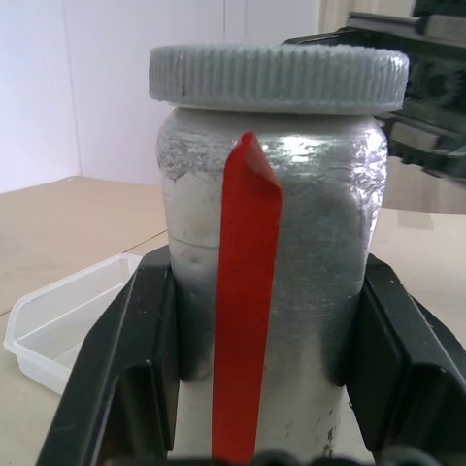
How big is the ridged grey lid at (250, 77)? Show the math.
Actual span ≈ 4.4 cm
Edges: (148, 76), (406, 81)
Span in pixels = √((406 − 148)² + (81 − 76)²) = 258 px
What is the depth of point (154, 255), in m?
0.082
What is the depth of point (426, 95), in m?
0.126
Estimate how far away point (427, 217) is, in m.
0.549
